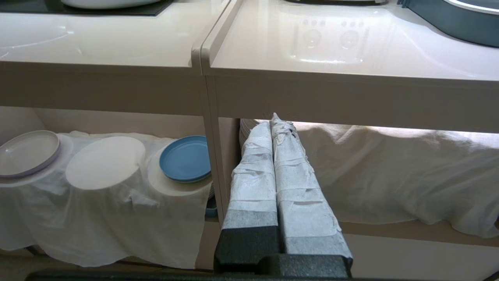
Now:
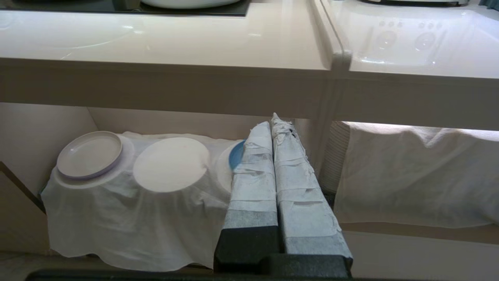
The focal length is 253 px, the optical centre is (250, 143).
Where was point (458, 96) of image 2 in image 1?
[321, 91]
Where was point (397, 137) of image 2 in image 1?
[306, 133]
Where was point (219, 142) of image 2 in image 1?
[162, 140]
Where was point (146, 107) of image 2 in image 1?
[38, 105]
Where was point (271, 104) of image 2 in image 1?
[153, 101]
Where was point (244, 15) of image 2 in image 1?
[155, 14]
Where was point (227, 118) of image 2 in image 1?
[167, 117]
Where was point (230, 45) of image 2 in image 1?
[115, 44]
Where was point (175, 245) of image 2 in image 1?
[108, 242]
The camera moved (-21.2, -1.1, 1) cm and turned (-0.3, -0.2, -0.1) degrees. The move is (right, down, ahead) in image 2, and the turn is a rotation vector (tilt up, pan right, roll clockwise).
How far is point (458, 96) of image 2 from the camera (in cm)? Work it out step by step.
Match in image 1: (321, 91)
Lens distortion: small
With the camera's turn undone = (321, 91) rotated by (0.3, 0.2, 0.1) degrees = (322, 90)
Parallax in x = 322 - 458 = -136 px
Pixels from centre = 322 - 250 = 72 px
Depth = (focal length · move right - pixels from centre · move ahead) / parallax = (253 · (-21.2) - 72 · 1) / (-136) = (-5363.6 - 72) / (-136) = -5435.6 / (-136) = 40.0 cm
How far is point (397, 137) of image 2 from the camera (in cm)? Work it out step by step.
Match in image 1: (306, 133)
Lens distortion: small
With the camera's turn undone = (306, 133) rotated by (0.3, 0.2, 0.1) degrees = (307, 132)
Parallax in x = 307 - 397 = -90 px
Pixels from centre = 307 - 250 = 57 px
Depth = (focal length · move right - pixels from centre · move ahead) / parallax = (253 · (-21.2) - 57 · 1) / (-90) = (-5363.6 - 57) / (-90) = -5420.6 / (-90) = 60.2 cm
